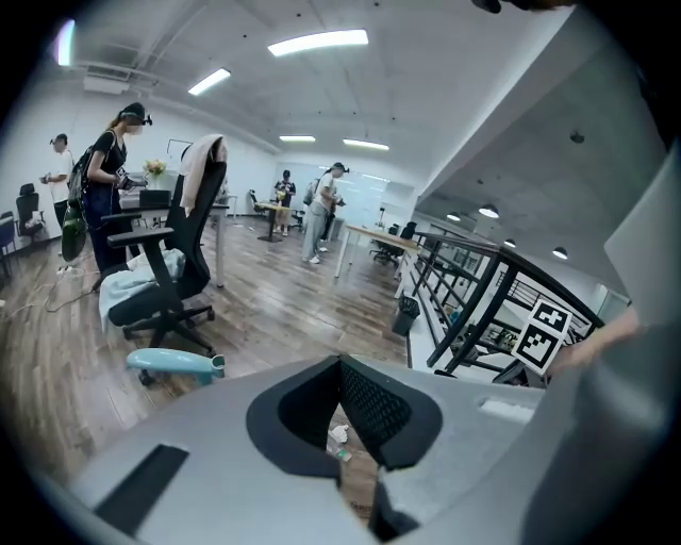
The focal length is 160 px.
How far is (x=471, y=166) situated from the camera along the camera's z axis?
2943mm

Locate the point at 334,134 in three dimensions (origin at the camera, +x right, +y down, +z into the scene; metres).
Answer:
(-0.131, -4.633, 4.352)

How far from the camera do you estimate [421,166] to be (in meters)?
3.983

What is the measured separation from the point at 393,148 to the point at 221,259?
5368mm

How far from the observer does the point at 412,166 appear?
13.398 feet

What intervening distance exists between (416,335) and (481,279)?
793 mm

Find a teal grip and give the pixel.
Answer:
(171, 364)

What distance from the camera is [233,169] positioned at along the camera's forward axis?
418.2 centimetres

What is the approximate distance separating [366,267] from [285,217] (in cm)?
242.8

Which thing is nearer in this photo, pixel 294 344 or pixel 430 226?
pixel 294 344

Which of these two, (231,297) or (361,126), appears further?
(361,126)

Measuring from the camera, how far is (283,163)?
5.250 meters

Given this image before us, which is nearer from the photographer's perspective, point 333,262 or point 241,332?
point 241,332

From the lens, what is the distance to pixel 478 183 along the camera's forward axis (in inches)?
138.15

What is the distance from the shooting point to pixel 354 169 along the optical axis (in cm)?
465.4

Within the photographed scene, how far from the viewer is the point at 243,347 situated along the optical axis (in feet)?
2.910

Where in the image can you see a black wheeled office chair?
(160, 283)

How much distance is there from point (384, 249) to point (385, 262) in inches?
15.66

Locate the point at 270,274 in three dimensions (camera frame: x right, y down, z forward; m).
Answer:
(-0.830, -0.005, 1.890)
